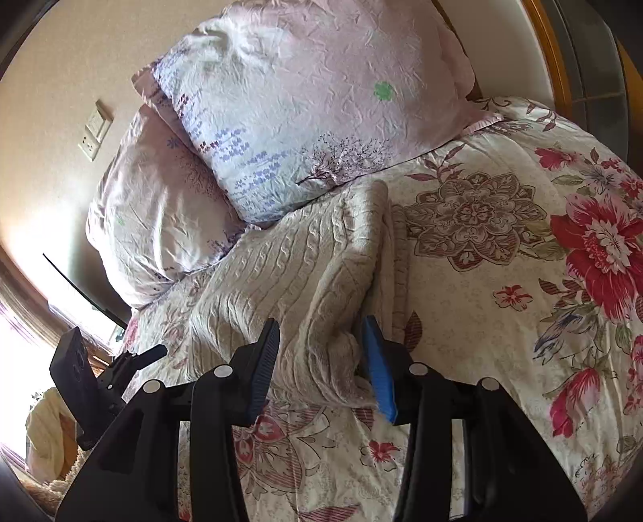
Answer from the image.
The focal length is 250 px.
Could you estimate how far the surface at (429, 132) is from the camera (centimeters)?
About 26.6cm
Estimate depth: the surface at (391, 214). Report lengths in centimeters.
About 22.8cm
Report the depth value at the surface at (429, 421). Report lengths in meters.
About 0.054m
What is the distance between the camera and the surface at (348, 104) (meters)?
About 0.239m
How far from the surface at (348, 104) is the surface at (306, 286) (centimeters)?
About 21.0cm
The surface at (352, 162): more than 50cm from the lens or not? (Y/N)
N
